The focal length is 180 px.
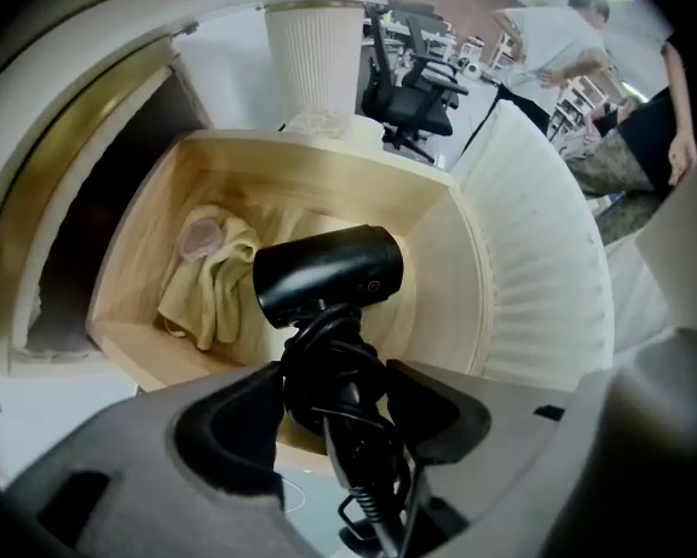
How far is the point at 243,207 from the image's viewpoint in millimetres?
207

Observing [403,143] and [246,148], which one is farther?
[403,143]

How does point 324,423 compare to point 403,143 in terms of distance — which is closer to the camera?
point 324,423

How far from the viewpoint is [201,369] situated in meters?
0.136

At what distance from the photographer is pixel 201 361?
0.145 metres

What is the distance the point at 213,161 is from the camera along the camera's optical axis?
5.96 inches

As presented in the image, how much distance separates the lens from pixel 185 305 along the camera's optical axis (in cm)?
15.7

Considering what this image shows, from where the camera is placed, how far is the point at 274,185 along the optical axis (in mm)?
185

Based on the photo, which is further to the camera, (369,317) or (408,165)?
(369,317)

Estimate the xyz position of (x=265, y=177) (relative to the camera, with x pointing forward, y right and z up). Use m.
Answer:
(0.173, -0.091, 0.113)

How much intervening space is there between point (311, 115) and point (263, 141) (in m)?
0.436

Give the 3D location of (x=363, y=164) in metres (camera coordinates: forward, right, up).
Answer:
(0.140, 0.014, 0.098)

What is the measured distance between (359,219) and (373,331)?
0.435 ft

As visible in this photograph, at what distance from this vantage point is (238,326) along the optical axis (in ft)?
0.585

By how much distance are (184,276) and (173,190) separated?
0.328 feet

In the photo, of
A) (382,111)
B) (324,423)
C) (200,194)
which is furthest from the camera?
(382,111)

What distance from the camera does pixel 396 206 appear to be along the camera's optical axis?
0.180m

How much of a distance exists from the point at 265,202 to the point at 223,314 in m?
0.146

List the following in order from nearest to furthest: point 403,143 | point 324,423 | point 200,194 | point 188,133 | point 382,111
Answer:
point 324,423 → point 188,133 → point 200,194 → point 382,111 → point 403,143

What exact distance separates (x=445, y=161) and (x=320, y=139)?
5.388 feet

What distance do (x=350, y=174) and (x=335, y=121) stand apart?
16.15 inches

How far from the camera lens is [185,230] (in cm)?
16.4

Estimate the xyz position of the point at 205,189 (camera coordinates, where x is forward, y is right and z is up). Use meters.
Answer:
(0.179, -0.183, 0.115)
